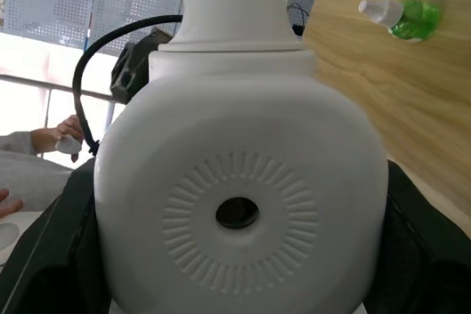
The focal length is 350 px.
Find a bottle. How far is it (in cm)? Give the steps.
Position in the image: (410, 20)
Opposite edges: (399, 1), (399, 37)
Size in the image = 37 − 1 = 36 px
Physical size ≈ 4.1 cm
Distance = focal length × physical size ÷ size in the image = 350 × 4.1 ÷ 36 = 39.9 cm
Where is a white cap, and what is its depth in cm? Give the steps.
Position in the image: (385, 12)
Opposite edges: (364, 13), (401, 13)
Size in the image = 401 − 364 = 37 px
Physical size ≈ 3.9 cm
Distance = focal length × physical size ÷ size in the image = 350 × 3.9 ÷ 37 = 36.9 cm
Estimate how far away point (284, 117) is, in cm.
6.2
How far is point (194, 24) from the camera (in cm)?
7.1
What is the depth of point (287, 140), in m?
0.063
